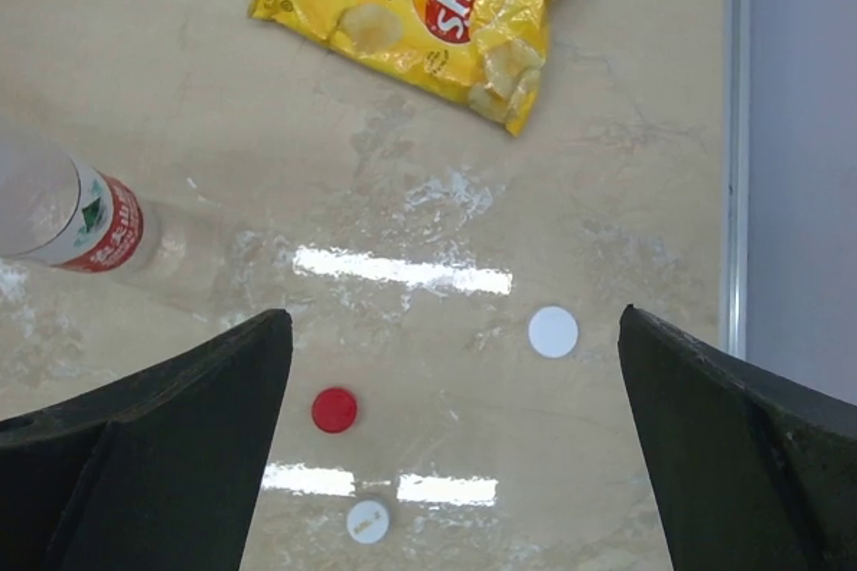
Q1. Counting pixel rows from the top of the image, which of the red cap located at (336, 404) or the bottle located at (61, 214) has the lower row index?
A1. the bottle

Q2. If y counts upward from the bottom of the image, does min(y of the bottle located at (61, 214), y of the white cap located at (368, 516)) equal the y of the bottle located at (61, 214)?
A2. no

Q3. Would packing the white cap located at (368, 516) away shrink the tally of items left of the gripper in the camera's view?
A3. yes

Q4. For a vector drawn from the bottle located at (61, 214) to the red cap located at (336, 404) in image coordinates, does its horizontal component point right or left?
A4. right

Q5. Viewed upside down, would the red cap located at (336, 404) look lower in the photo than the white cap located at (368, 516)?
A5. yes

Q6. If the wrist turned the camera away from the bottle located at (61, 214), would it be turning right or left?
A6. right

